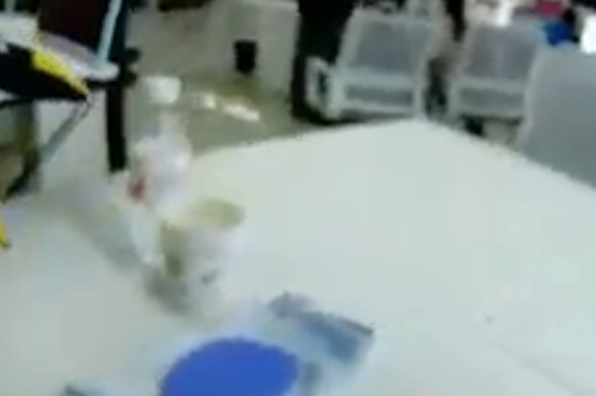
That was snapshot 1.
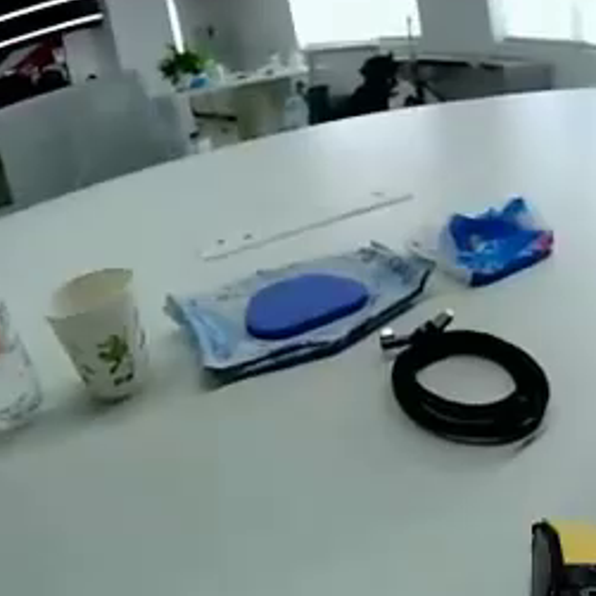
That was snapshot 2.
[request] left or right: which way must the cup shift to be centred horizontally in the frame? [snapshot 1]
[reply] right
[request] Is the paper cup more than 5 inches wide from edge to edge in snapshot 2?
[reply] No
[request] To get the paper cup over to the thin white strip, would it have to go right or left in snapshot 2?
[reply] right
